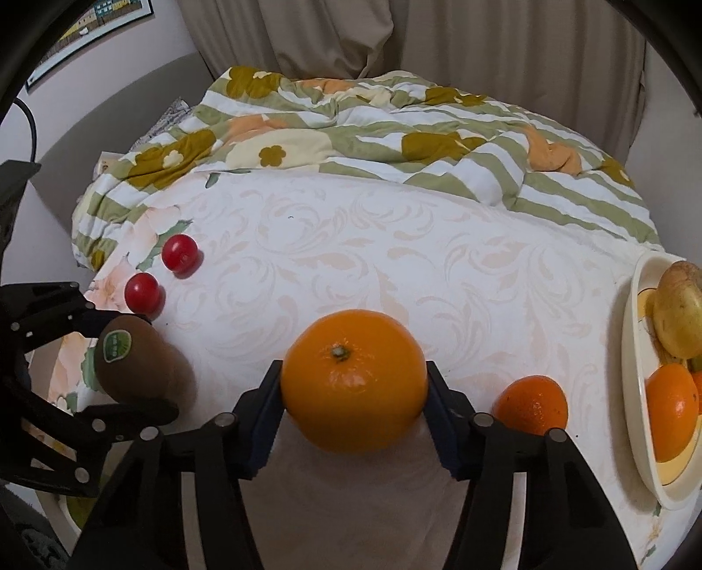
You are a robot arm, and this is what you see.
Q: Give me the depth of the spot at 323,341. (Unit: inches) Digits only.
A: 3.7
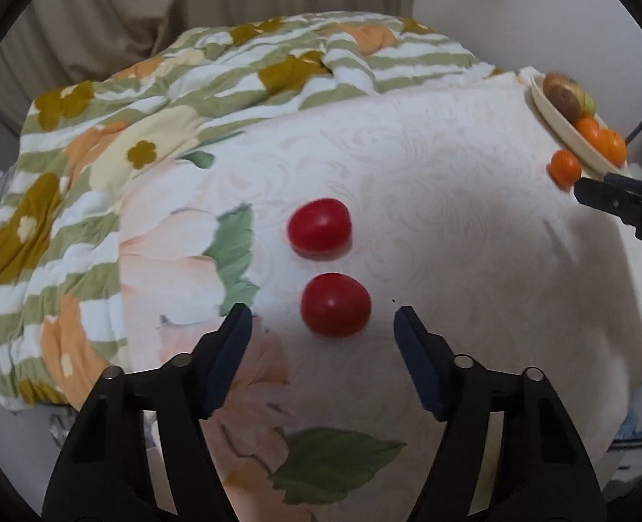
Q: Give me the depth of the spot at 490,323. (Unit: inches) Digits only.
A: 5.1
